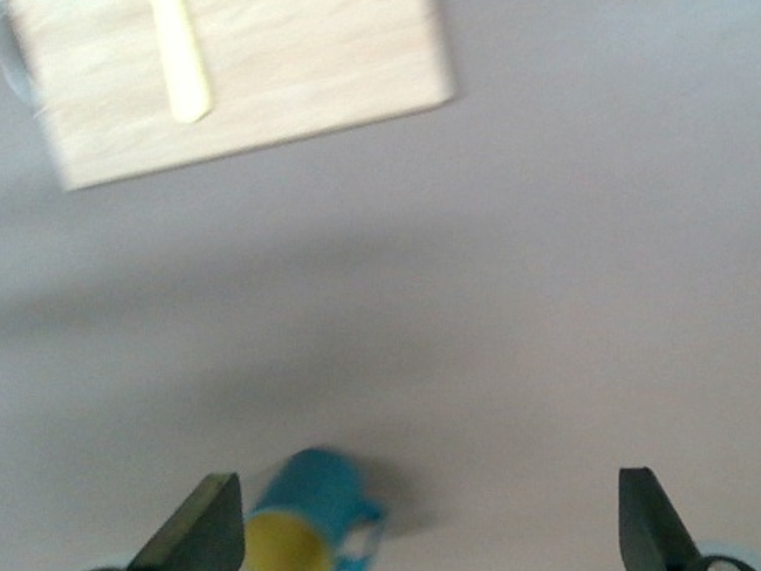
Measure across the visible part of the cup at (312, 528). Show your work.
Actual size ≈ 10.4 cm
Edge pixels: (263, 495), (368, 567)
Apparent size = √((368 - 263)² + (567 - 495)²) = 127 px
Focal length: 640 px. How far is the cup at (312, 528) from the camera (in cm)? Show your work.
Distance from the camera = focal length · actual size / apparent size = 640 · 10.4 / 127 = 52.4 cm
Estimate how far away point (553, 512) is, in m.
0.564
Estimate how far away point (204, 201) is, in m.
0.531
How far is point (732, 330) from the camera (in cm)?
51.7
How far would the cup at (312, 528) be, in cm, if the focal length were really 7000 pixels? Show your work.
Distance from the camera = focal length · actual size / apparent size = 7000 · 10.4 / 127 = 573.2 cm
